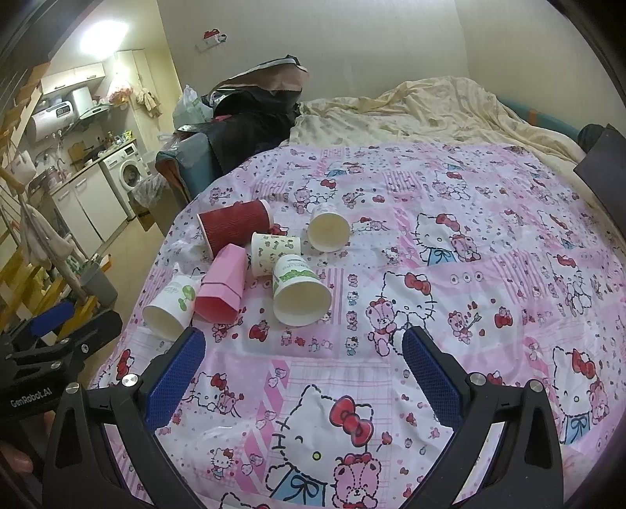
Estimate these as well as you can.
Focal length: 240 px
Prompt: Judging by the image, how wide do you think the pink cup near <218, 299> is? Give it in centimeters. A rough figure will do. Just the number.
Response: 6

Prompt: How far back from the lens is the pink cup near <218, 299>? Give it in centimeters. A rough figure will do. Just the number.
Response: 30

